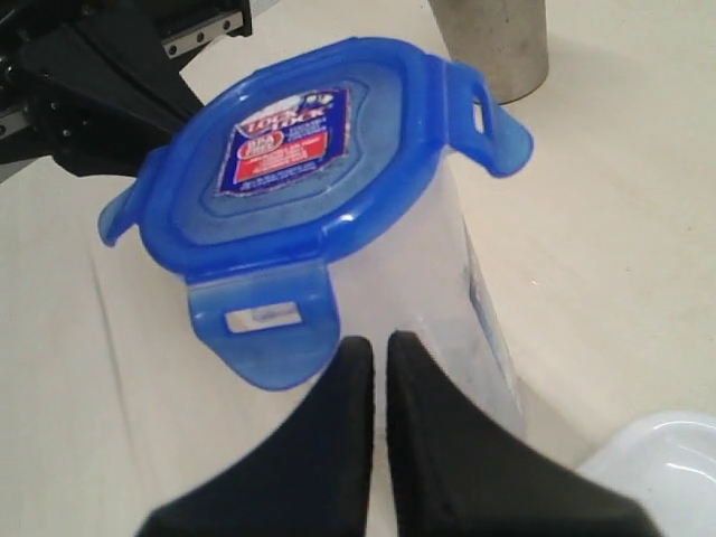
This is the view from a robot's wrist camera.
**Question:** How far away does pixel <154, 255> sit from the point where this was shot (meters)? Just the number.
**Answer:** 0.130

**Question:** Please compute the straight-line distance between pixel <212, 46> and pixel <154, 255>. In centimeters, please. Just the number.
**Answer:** 62.1

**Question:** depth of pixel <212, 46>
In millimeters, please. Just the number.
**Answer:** 683

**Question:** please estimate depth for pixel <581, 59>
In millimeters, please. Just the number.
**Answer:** 398

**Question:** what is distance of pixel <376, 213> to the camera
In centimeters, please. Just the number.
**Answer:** 11.3

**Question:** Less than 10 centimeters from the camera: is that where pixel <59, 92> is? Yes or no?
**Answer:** no

